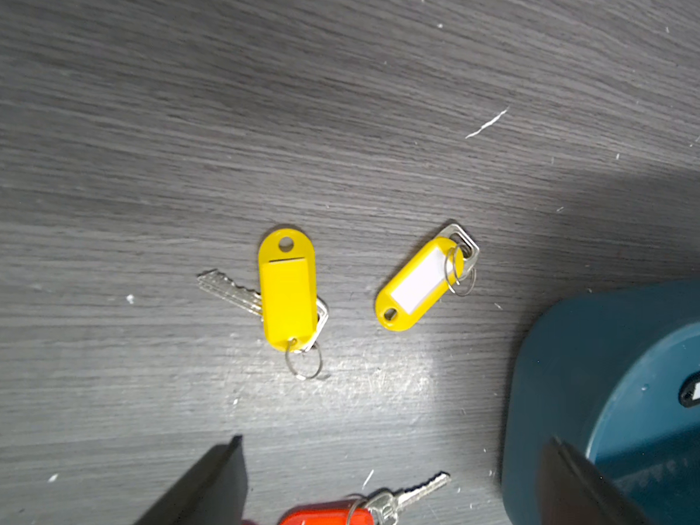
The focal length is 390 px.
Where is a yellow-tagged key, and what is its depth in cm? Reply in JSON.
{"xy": [445, 260], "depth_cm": 17.8}
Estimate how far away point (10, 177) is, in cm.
12.4
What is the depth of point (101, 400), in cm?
14.8
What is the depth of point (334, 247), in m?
0.166
